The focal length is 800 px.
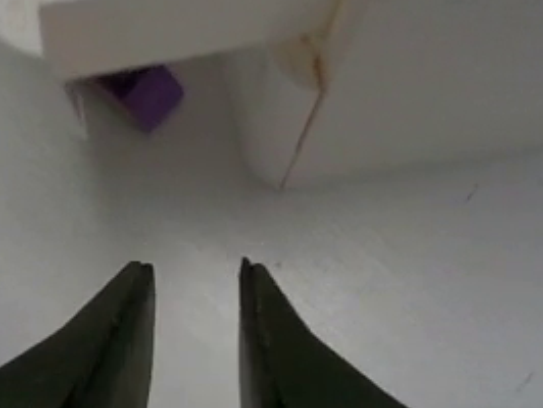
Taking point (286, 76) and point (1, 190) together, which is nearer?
point (286, 76)

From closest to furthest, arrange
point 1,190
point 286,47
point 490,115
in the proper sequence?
point 286,47 → point 490,115 → point 1,190

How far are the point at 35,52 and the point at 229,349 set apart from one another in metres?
0.242

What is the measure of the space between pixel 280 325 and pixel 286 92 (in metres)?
0.195

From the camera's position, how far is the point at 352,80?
0.912 feet

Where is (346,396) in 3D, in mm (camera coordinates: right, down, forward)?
(8, 21, 88)

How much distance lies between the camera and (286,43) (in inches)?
11.30

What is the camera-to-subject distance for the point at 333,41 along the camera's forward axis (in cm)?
25.6

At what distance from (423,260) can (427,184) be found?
1.65 inches

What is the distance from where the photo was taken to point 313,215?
0.434 m

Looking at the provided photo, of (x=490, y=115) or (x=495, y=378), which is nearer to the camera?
(x=490, y=115)

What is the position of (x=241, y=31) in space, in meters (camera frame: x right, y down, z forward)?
(-0.010, -0.055, 0.256)

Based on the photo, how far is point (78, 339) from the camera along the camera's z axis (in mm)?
105

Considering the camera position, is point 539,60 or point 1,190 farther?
point 1,190

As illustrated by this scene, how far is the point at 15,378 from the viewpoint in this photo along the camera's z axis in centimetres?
9.0

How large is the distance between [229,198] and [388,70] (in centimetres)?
17.2

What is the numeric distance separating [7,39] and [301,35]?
10.6cm

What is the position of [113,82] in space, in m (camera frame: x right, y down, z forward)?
(-0.085, -0.065, 0.423)

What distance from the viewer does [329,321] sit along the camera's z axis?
42.2 centimetres

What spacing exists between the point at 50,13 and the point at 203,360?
0.784 feet

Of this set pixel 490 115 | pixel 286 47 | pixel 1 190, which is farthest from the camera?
pixel 1 190

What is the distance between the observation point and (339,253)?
0.431 meters

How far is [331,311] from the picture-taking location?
42.3 centimetres
